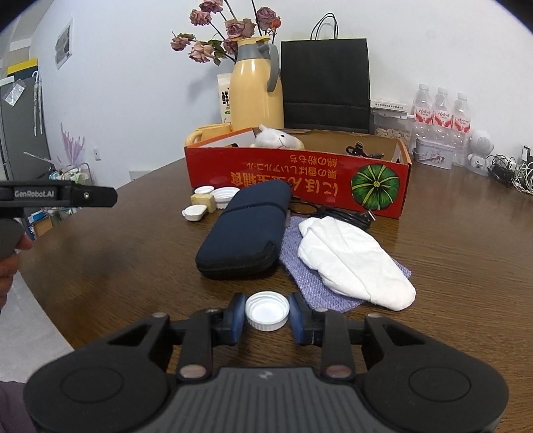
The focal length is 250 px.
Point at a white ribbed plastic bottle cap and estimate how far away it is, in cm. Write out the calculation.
Position in the image: (267, 308)
Edges: (267, 291), (267, 331)
Apparent size = 331 − 291 = 40 px
Real size ≈ 2.3 cm
Depth = focal length × real size ÷ apparent size = 250 × 2.3 ÷ 40 = 14.4 cm
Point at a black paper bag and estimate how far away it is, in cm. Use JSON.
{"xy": [324, 74], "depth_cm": 54.9}
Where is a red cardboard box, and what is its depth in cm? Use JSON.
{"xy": [322, 175], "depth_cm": 28.8}
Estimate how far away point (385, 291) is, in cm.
16.0
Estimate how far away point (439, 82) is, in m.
0.483
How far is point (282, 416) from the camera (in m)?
0.041
